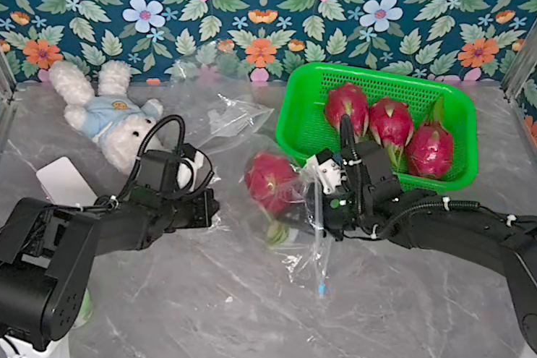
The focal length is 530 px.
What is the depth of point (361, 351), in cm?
85.3
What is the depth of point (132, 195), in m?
0.81
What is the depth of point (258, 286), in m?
0.92
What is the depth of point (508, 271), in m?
0.51
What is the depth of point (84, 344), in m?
0.87
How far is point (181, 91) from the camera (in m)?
1.19
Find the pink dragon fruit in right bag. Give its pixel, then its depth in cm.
(392, 121), 104.5 cm
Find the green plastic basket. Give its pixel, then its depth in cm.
(303, 126), 114.0 cm
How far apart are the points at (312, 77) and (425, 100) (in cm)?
24.1
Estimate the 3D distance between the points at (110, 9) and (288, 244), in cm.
60.0
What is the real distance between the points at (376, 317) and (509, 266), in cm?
42.6
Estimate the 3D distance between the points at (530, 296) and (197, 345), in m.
0.53
